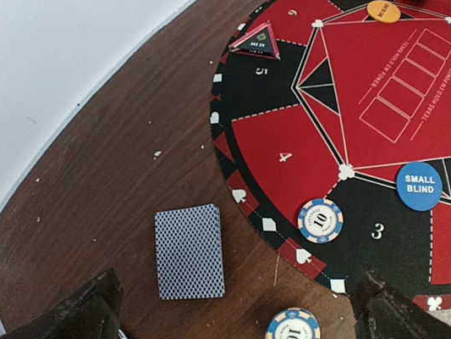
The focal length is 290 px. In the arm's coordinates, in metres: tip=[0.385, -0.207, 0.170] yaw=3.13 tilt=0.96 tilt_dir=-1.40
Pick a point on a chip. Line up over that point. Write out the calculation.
Chip: pixel (321, 219)
Spot straight below the gripper: (281, 289)
Gap right in the image ≈ 0.038 m
Gap up in the image ≈ 0.058 m
Image right, in the arm's axes = (cos(yaw), sin(yaw)) = (cos(3.13), sin(3.13)) = (-1.000, 0.012)
Image up, in the arm's axes = (-sin(yaw), cos(yaw)) = (-0.012, -1.000)
Move = gap right × image right + gap up × image up = 0.038 × (-1.000, 0.012) + 0.058 × (-0.012, -1.000) = (-0.039, -0.058) m
Target = tip + move = (0.385, -0.207) + (-0.039, -0.058) = (0.346, -0.265) m
Length of the move = √((-0.039)² + (-0.058)²) = 0.070 m
Lined up before moving (within 0.02 m)? 0.070 ≥ 0.02, so no
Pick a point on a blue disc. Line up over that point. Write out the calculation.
Blue disc: pixel (418, 180)
Spot straight below the gripper: (281, 289)
Gap right in the image ≈ 0.137 m
Gap up in the image ≈ 0.084 m
Image right, in the arm's axes = (cos(yaw), sin(yaw)) = (cos(3.13), sin(3.13)) = (-1.000, 0.012)
Image up, in the arm's axes = (-sin(yaw), cos(yaw)) = (-0.012, -1.000)
Move = gap right × image right + gap up × image up = 0.137 × (-1.000, 0.012) + 0.084 × (-0.012, -1.000) = (-0.138, -0.082) m
Target = tip + move = (0.385, -0.207) + (-0.138, -0.082) = (0.247, -0.289) m
Length of the move = √((-0.138)² + (-0.082)²) = 0.161 m
Lined up before moving (within 0.02 m)? 0.161 ≥ 0.02, so no
